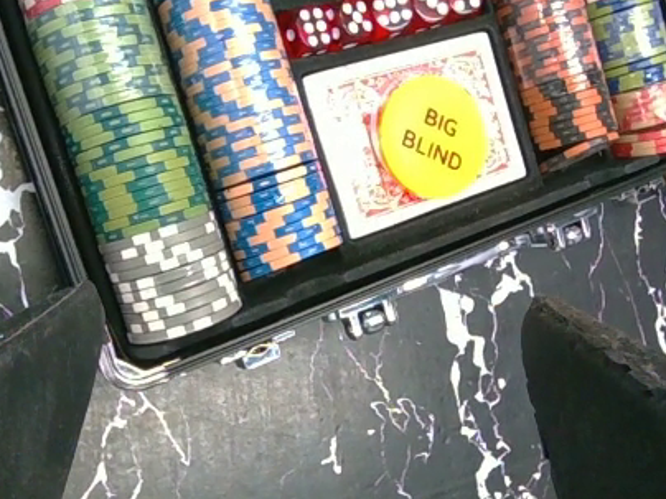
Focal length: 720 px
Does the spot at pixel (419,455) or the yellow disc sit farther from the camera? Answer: From the camera's viewpoint, the farther of the spot at pixel (419,455) and the yellow disc is the spot at pixel (419,455).
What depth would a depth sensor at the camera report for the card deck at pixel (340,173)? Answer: The distance from the camera to the card deck at pixel (340,173) is 273 millimetres.
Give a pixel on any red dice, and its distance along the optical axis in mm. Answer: (379,9), 279 millimetres
